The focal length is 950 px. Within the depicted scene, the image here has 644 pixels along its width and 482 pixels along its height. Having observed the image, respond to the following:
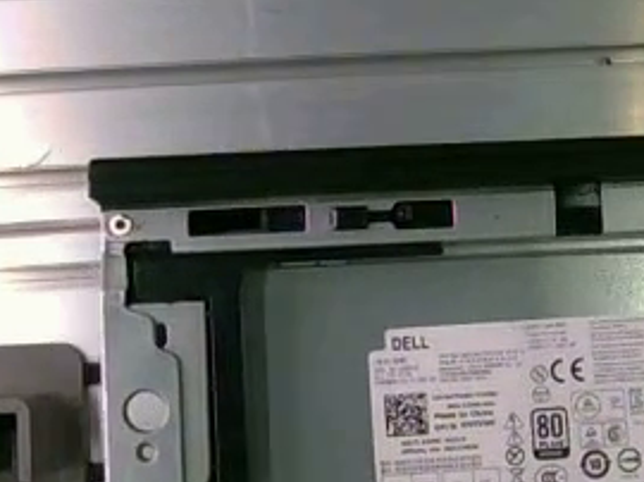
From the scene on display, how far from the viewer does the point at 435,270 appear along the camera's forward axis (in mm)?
223

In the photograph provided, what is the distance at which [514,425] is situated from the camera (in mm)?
220

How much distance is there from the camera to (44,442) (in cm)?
34.2

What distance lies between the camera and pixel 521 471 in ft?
0.72

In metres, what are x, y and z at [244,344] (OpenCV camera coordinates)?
(-0.018, 0.024, 0.217)

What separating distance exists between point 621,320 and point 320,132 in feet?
0.63

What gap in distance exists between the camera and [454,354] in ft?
0.73

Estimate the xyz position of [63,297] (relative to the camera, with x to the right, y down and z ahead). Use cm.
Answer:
(-10.4, 2.3, 37.9)

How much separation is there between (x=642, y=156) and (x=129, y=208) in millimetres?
117

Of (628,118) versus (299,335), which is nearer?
(299,335)

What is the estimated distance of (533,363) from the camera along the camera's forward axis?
0.728ft

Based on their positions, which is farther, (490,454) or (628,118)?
(628,118)

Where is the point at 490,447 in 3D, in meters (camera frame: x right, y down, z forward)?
(0.040, 0.049, 0.220)

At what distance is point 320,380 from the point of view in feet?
0.72

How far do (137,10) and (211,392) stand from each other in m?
0.23

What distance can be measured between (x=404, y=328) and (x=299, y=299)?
2.6 centimetres

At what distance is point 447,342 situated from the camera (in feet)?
0.73

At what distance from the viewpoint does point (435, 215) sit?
215mm

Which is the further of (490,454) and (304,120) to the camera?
(304,120)

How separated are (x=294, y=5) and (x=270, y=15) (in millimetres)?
11

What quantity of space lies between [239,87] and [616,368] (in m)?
0.22
